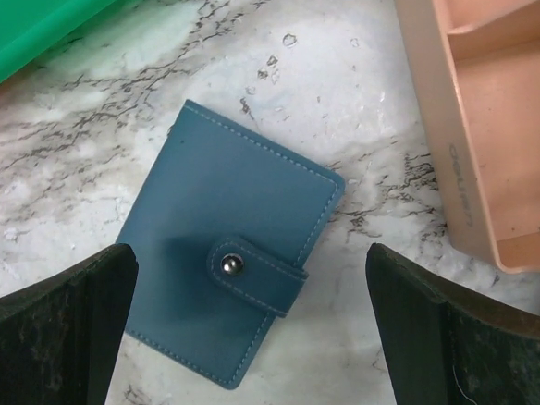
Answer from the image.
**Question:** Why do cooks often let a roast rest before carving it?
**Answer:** Resting helps the meat hold on to its juices so that less runs out when it is sliced.

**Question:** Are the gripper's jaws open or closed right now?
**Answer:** Open

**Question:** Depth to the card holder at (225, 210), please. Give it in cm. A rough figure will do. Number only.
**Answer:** 17

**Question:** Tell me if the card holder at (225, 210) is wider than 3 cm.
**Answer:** Yes.

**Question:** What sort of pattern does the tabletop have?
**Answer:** It has a marble-like pattern of dark veins on a pale background.

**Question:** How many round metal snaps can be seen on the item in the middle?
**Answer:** One

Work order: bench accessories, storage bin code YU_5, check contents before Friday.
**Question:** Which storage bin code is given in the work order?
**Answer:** YU_5

